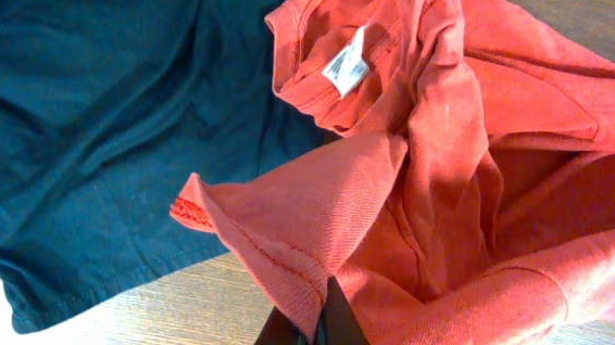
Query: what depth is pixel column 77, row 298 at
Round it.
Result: About 26 cm.
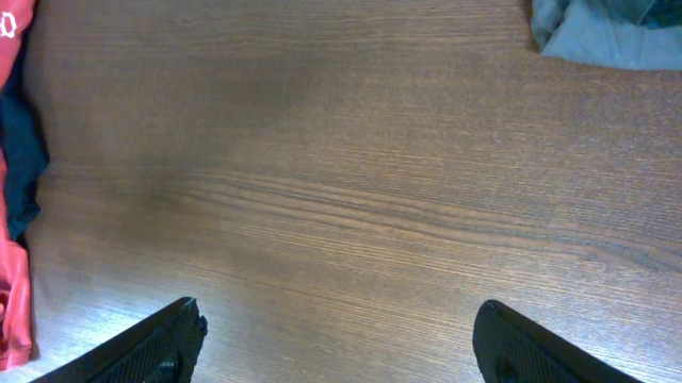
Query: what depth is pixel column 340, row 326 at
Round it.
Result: About 31 cm.
